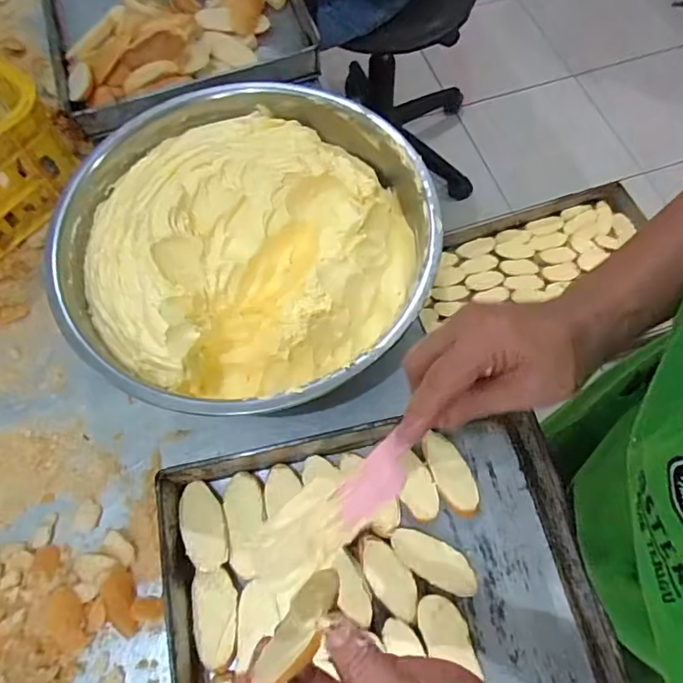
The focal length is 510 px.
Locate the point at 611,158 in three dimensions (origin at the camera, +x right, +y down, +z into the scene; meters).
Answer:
(0.925, -0.627, 1.762)

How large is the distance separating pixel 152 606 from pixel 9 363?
319mm

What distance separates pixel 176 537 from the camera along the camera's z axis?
0.477 metres

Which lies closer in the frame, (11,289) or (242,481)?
(242,481)

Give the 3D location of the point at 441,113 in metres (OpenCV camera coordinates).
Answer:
(0.298, -0.678, 1.531)

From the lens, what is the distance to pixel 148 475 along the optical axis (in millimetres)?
546

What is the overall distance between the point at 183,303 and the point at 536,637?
453mm

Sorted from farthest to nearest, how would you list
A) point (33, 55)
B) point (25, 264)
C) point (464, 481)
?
point (33, 55)
point (25, 264)
point (464, 481)

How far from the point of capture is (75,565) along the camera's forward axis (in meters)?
0.504

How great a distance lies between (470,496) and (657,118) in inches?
69.01

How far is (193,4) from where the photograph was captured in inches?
31.69

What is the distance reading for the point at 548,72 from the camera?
1.648m

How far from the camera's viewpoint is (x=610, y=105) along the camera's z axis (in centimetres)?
169.7

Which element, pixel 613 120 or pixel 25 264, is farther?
pixel 613 120

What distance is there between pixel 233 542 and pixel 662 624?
0.381 m

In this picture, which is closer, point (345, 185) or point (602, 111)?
point (345, 185)

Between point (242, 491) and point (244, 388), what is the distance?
0.105 metres

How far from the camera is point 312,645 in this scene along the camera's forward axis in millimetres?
255

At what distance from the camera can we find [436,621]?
470 millimetres

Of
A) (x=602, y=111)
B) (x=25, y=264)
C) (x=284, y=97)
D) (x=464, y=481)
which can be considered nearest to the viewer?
(x=464, y=481)

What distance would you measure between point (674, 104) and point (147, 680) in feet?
6.784

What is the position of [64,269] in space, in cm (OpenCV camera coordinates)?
(-26.4, -6.8, 48.9)

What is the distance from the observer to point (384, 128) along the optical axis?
0.548m
